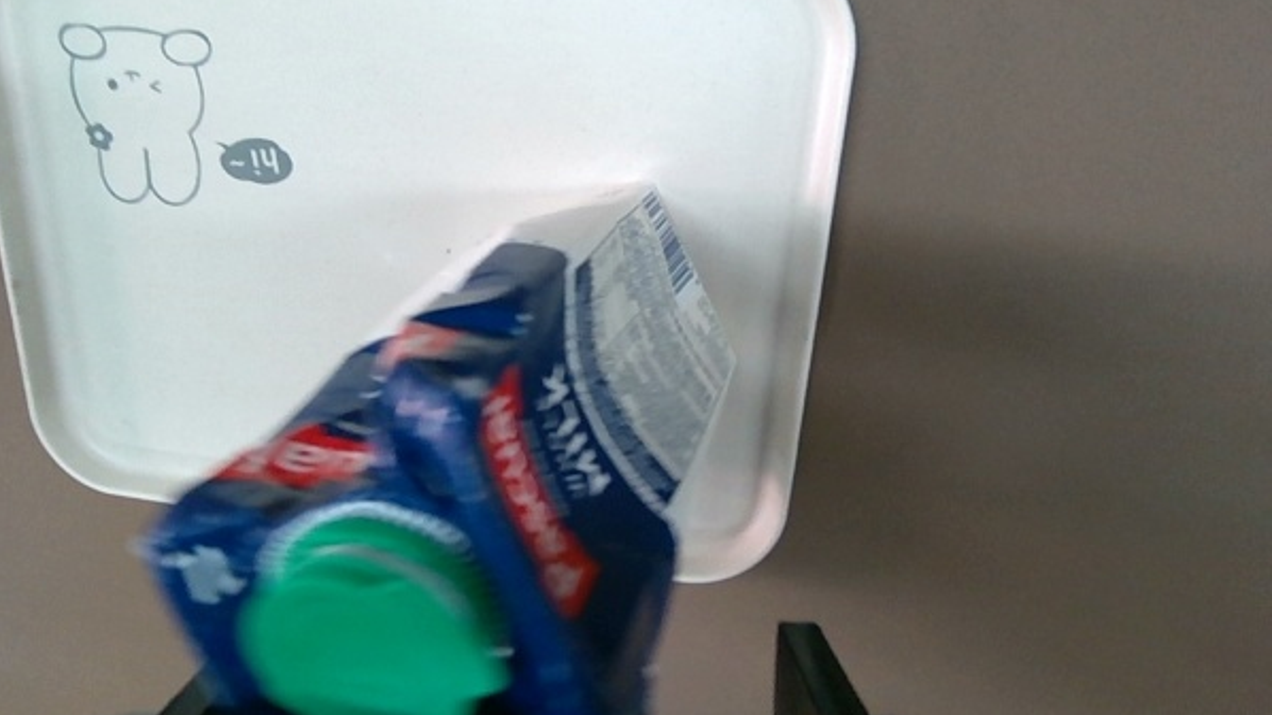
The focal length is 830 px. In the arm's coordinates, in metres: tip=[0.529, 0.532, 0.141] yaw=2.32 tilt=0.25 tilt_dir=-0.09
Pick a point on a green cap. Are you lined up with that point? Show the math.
Green cap: pixel (366, 626)
Spot straight below the gripper: (635, 398)
Offset right in the image ≈ -0.005 m
Offset up in the image ≈ 0.044 m (as if seen from straight overhead; perspective puts the point's pixel below the landing spot)
Image right, in the arm's axes = (cos(yaw), sin(yaw)) = (cos(2.32), sin(2.32)) = (-0.681, 0.732)
Image up, in the arm's axes = (-sin(yaw), cos(yaw)) = (-0.732, -0.681)
Move = offset right × image right + offset up × image up = -0.005 × (-0.681, 0.732) + 0.044 × (-0.732, -0.681) = (-0.029, -0.034) m
New position = tip + move = (0.529, 0.532) + (-0.029, -0.034) = (0.500, 0.498) m
Length of the move = √((-0.029)² + (-0.034)²) = 0.045 m
Lined up (within 0.02 m)? 0.045 ≥ 0.02, so no
